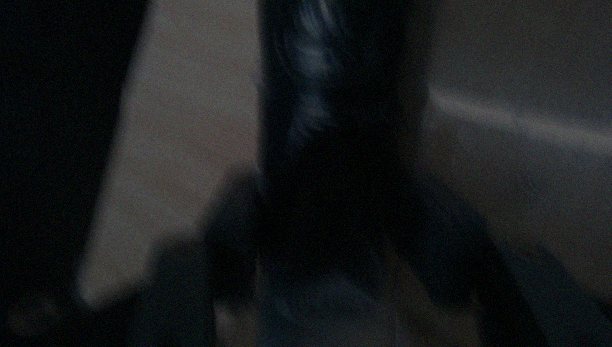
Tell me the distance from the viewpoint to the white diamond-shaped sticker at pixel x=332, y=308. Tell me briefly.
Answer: Looks like 7.9 centimetres.
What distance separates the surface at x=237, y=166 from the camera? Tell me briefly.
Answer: Somewhere near 22.2 centimetres.
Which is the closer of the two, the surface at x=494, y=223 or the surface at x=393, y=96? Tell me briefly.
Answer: It's the surface at x=393, y=96.
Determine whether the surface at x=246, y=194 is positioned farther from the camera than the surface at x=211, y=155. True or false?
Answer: false
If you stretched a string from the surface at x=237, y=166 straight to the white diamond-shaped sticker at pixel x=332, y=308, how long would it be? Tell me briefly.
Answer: About 15.8 centimetres, straight-line.
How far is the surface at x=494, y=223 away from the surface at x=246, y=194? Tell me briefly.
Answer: Estimated: 12.5 centimetres.
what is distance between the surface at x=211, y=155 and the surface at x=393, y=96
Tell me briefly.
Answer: Roughly 19.2 centimetres in a straight line.
